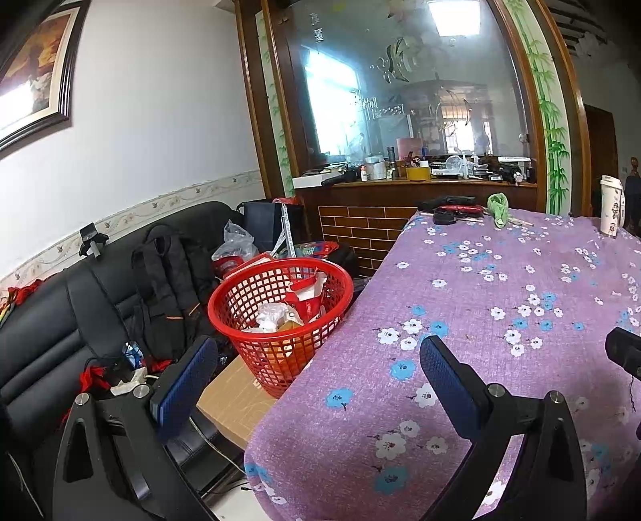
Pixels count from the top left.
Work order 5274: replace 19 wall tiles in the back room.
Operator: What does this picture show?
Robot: A cluttered room with a red plastic basket between a black sofa and a table or bed covered in purple floral cloth, with a large mirror behind and black gripper jaws in the foreground.
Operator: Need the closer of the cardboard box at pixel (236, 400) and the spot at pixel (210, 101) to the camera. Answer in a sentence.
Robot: Of the cardboard box at pixel (236, 400) and the spot at pixel (210, 101), the camera is closer to the cardboard box at pixel (236, 400).
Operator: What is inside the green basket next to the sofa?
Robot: The basket is actually red, and it holds crumpled white material and some red and white items.
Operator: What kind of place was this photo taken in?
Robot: A cluttered indoor room
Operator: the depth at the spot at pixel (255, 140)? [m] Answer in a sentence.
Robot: In camera coordinates, the spot at pixel (255, 140) has a depth of 1.352 m.
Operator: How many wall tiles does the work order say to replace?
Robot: The work order says to replace 19 wall tiles.
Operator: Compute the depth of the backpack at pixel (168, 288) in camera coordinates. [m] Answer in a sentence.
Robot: Judging by eye, the backpack at pixel (168, 288) is 0.735 m from the camera.
